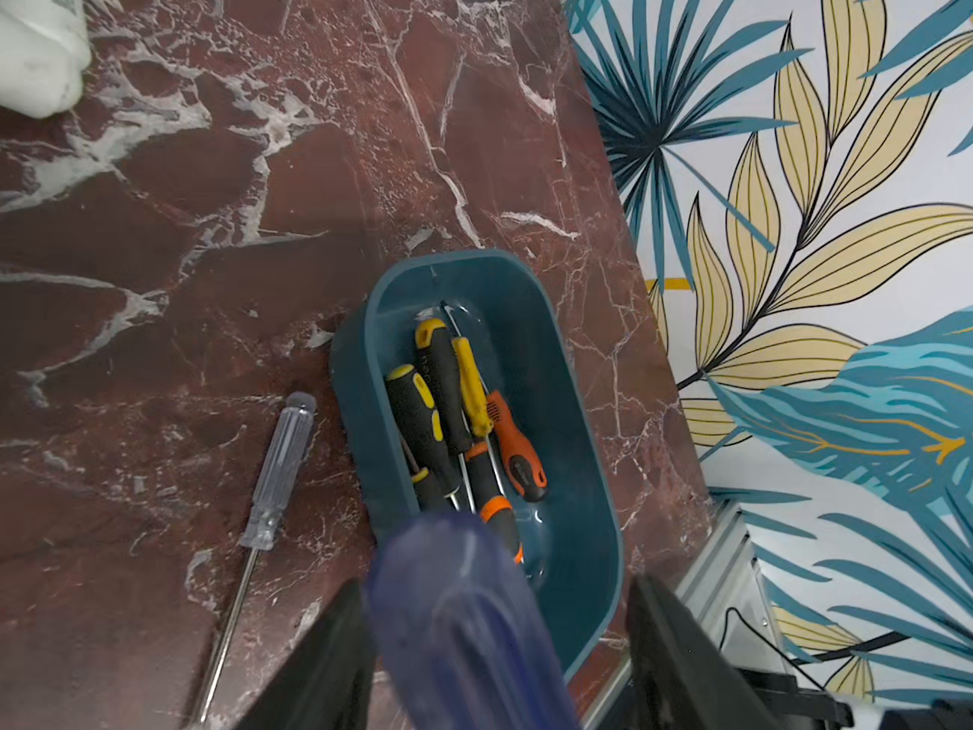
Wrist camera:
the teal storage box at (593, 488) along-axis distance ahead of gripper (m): 0.213
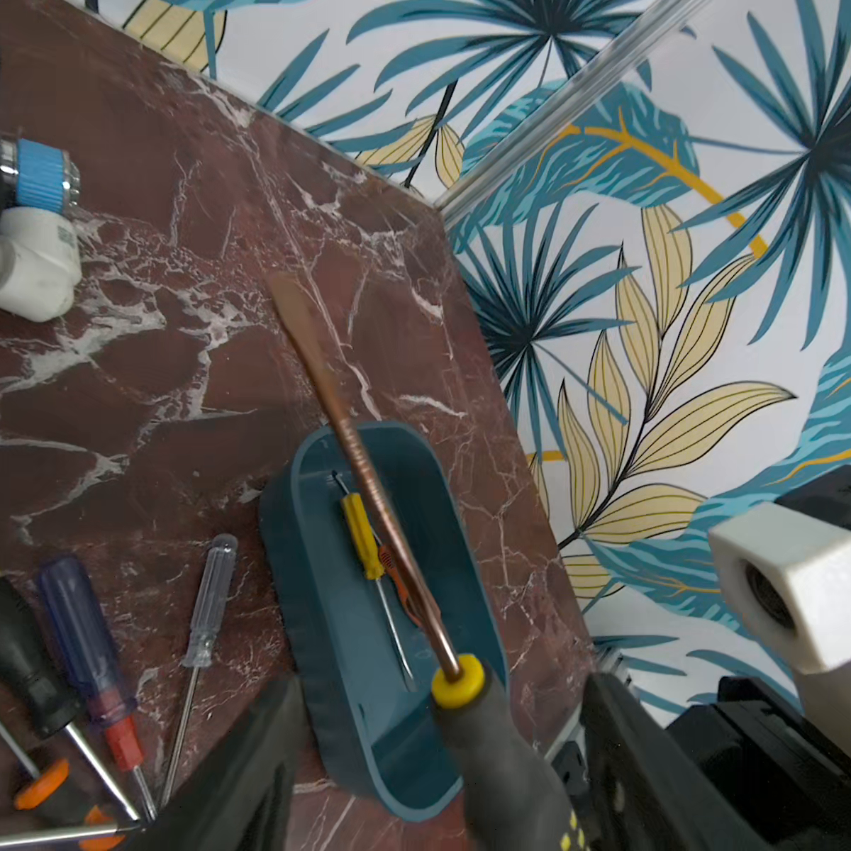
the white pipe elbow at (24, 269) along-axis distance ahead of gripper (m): 0.197
